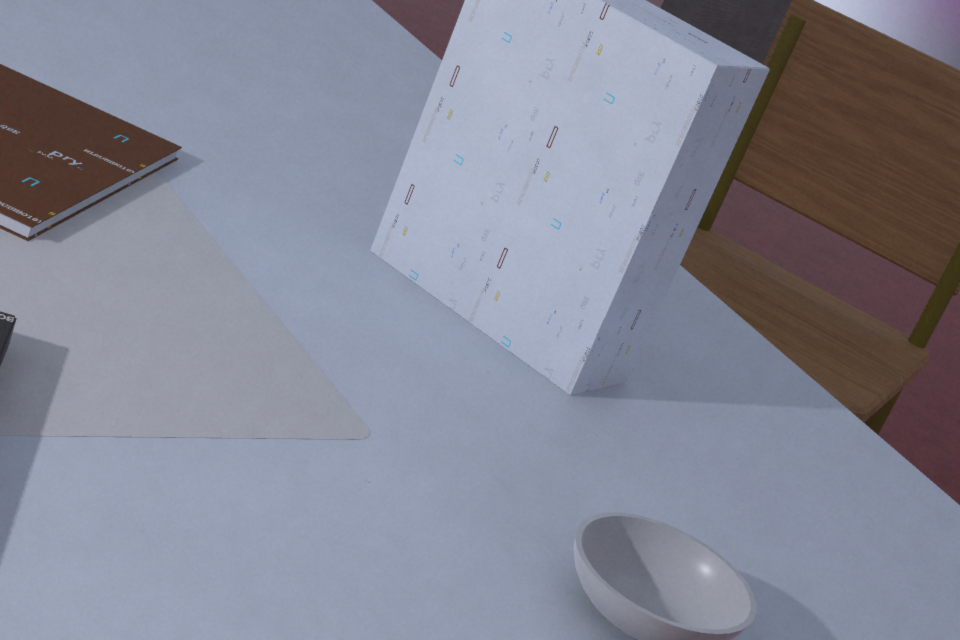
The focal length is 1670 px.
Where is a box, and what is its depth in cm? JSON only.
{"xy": [565, 175], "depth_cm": 95.6}
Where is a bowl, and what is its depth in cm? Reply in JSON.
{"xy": [660, 580], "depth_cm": 80.2}
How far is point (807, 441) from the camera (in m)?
1.04
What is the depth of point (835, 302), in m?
2.56
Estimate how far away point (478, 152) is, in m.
0.99
